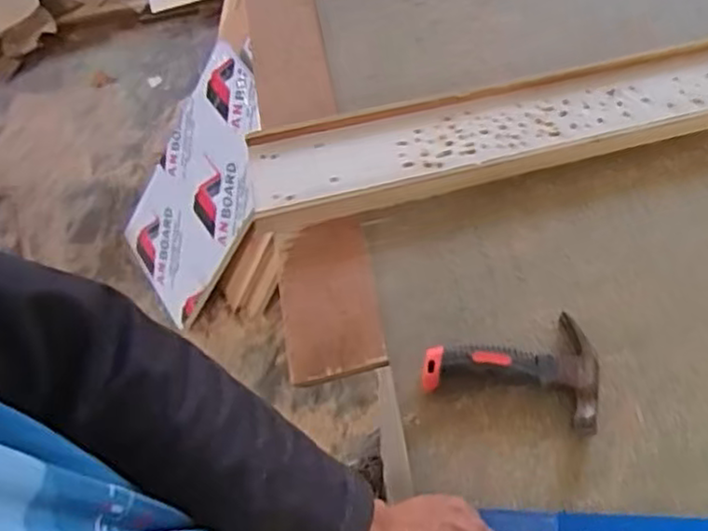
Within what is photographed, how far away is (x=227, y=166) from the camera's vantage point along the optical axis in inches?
54.80

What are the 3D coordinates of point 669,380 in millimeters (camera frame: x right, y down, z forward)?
(290, 107, 589)

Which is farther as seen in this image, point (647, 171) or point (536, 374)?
point (647, 171)

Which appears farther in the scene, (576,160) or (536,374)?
(576,160)

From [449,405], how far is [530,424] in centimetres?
7.4

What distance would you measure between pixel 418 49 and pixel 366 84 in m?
0.080

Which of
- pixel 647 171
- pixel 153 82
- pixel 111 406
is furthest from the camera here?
pixel 153 82

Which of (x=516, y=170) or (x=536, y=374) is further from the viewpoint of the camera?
(x=516, y=170)

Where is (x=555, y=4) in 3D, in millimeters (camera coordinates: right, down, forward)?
(256, -335, 784)

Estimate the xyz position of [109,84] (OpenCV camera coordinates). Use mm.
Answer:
(-625, -492, 1879)

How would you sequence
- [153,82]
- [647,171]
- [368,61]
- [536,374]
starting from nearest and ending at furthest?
[536,374] → [647,171] → [368,61] → [153,82]

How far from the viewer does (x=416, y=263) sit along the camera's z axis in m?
0.677

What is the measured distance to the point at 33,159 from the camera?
74.36 inches

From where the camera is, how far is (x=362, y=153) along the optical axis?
2.389 feet

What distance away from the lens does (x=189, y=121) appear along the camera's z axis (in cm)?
148.8

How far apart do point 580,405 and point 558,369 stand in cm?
3.5

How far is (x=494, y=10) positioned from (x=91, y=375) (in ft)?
2.029

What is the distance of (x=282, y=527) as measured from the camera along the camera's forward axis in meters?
0.469

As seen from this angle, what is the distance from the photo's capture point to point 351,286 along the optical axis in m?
0.677

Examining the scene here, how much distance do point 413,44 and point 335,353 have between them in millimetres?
393

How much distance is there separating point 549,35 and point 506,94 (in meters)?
0.134

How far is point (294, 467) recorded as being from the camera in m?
0.484

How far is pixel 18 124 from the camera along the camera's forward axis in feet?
6.346
